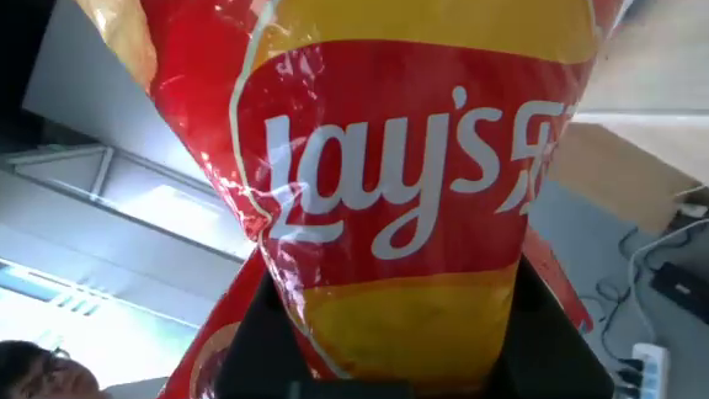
the spot at (489, 347) ↔ the chip bag seen at (387, 193) distance: 34 millimeters
more distant: the spot at (670, 190) or the spot at (412, 314): the spot at (670, 190)
depth at the chip bag seen at (387, 193): 59 millimeters
the spot at (489, 347) depth: 70 millimeters
the spot at (408, 259) depth from viewpoint: 62 millimeters
3D distance between the spot at (408, 259) and the spot at (670, 190): 1528 millimeters
direct distance the spot at (412, 314)–the spot at (233, 368): 33 millimeters
